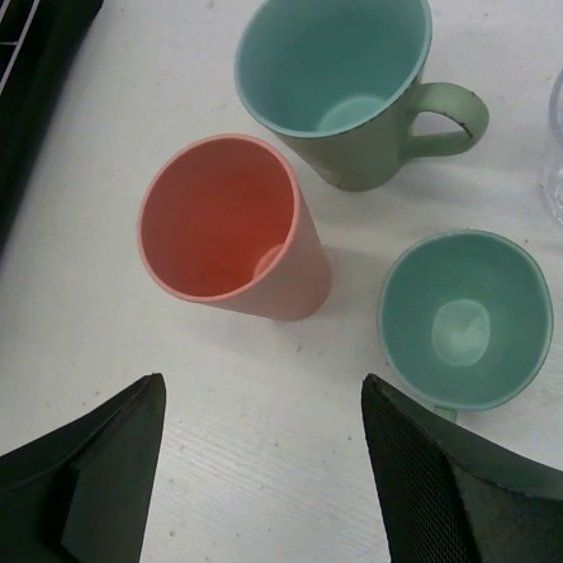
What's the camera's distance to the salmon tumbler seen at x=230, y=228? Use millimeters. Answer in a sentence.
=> The range from the camera to the salmon tumbler seen at x=230, y=228 is 319 millimeters.
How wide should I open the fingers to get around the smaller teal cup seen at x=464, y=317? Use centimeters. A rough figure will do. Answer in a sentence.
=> The physical width of the smaller teal cup seen at x=464, y=317 comes out to 8 centimeters.
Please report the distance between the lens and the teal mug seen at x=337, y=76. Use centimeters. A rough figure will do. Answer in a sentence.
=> The teal mug seen at x=337, y=76 appears at a camera distance of 34 centimeters.
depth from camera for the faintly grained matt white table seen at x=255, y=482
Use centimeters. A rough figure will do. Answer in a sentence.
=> The z-distance from the camera to the faintly grained matt white table seen at x=255, y=482 is 34 centimeters.
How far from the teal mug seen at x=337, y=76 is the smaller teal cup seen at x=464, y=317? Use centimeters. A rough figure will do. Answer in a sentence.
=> The smaller teal cup seen at x=464, y=317 and the teal mug seen at x=337, y=76 are 18 centimeters apart.
